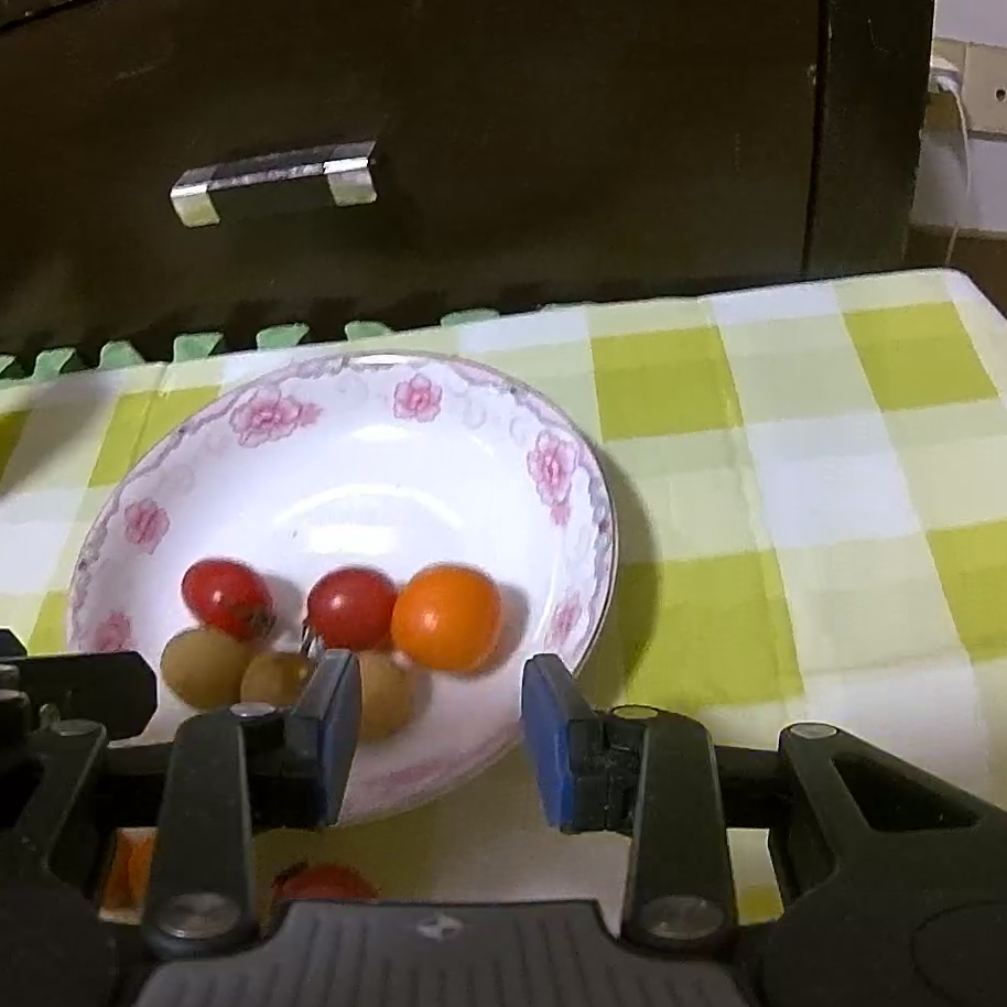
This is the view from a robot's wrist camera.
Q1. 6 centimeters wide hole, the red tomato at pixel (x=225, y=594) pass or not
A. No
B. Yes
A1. B. Yes

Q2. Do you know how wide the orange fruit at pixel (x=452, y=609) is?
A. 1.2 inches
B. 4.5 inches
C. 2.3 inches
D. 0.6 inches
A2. A. 1.2 inches

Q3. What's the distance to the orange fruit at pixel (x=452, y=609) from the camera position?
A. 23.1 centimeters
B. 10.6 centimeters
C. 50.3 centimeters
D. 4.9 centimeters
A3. A. 23.1 centimeters

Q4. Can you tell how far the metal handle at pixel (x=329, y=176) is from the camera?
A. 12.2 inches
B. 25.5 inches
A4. A. 12.2 inches

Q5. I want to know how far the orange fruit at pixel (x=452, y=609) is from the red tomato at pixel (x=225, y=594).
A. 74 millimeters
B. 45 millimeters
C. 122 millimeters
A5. A. 74 millimeters

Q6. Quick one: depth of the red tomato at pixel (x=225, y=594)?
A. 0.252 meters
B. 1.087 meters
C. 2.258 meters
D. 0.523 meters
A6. A. 0.252 meters

